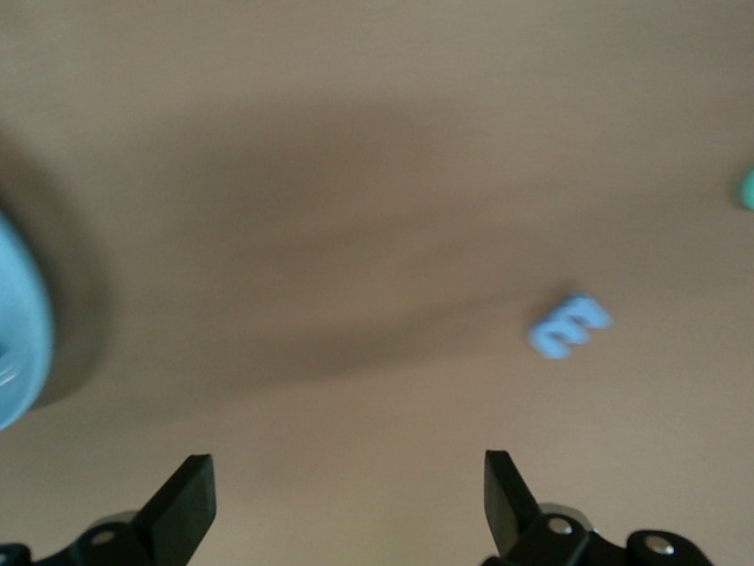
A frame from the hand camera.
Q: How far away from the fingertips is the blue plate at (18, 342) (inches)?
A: Distance is 7.9 in.
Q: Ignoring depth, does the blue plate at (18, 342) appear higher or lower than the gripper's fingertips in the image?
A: The blue plate at (18, 342) is higher in the image.
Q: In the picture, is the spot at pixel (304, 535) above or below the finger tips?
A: The spot at pixel (304, 535) appears below the finger tips in the picture.
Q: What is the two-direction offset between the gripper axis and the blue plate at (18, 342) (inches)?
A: The gripper should go 7.2 in to the left and 1.0 in up.
